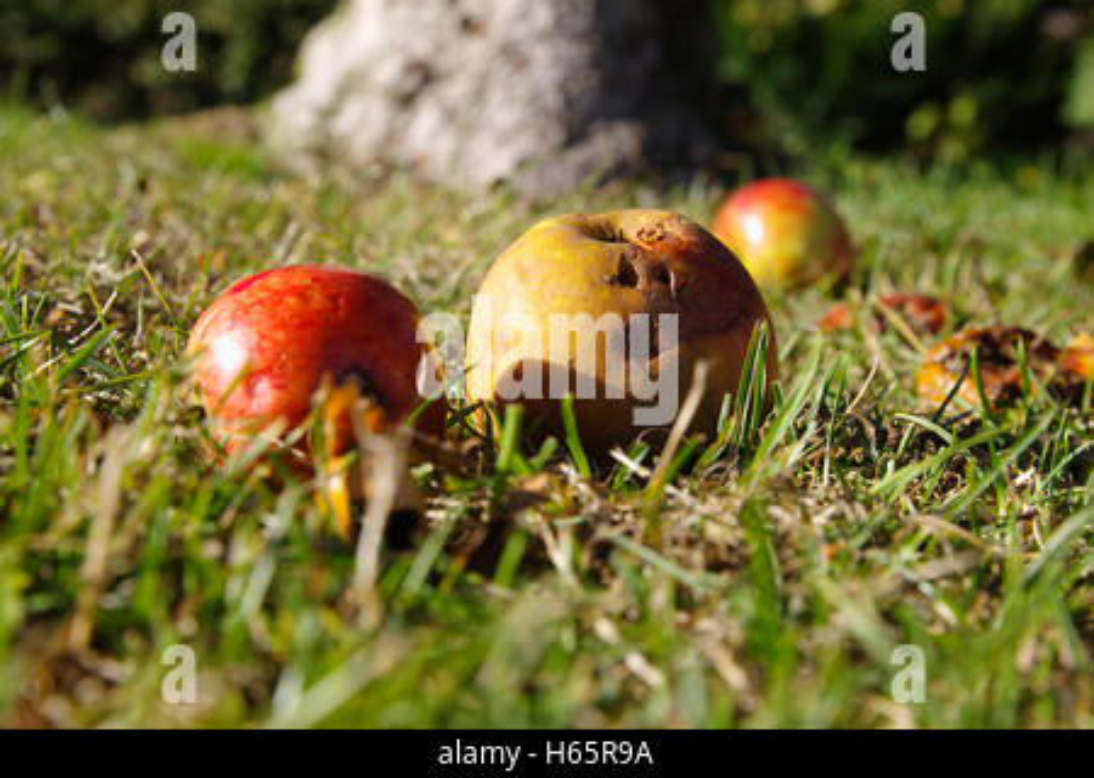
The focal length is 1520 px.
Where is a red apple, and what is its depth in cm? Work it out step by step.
Pixel: (307, 353)
Endpoints: (190, 353), (421, 348)
Span in the image = sqrt((421 - 190)^2 + (353 - 348)^2) = 231 px
Physical span: about 5.8 cm
Depth = focal length * physical span / span in the image = 1520 * 5.8 / 231 = 38.2 cm
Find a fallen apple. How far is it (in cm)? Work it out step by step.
Pixel: (613, 324)
Endpoints: (470, 339), (764, 307)
Span in the image = sqrt((764 - 470)^2 + (339 - 307)^2) = 296 px
Physical span: about 7.8 cm
Depth = focal length * physical span / span in the image = 1520 * 7.8 / 296 = 40.1 cm
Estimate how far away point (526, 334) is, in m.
0.399
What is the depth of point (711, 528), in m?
0.367
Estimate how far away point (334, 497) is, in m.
0.352
